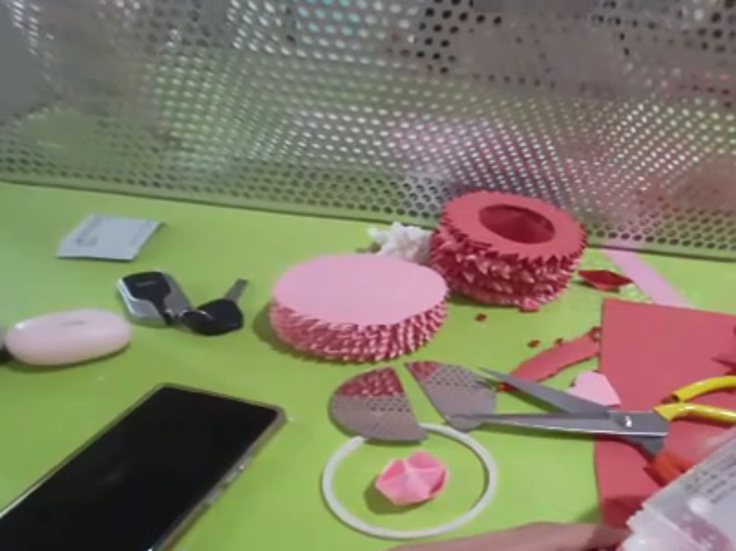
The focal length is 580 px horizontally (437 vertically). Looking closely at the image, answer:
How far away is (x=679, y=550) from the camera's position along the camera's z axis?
0.144 metres

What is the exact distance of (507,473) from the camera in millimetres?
276

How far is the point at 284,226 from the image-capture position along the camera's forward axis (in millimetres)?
543

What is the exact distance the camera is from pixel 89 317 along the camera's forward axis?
15.41 inches

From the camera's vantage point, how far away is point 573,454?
0.284m

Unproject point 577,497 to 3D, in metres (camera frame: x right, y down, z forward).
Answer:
(0.105, 0.146, 0.257)

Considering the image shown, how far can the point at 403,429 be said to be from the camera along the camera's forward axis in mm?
307

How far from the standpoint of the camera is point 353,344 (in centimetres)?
36.4

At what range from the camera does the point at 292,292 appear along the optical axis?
390 mm

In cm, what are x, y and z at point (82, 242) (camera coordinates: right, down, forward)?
(-20.3, -2.2, 51.2)

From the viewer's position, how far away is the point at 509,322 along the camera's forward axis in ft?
1.372

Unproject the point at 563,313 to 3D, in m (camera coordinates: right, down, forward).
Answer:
(0.145, 0.032, 0.426)
